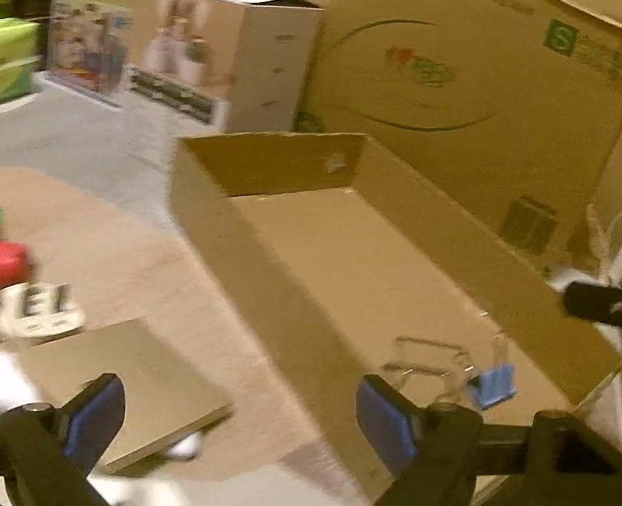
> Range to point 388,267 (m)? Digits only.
0.44
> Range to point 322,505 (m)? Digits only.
0.24
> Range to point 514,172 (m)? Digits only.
0.47
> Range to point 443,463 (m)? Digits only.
0.08
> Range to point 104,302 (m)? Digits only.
0.31
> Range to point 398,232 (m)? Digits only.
0.49
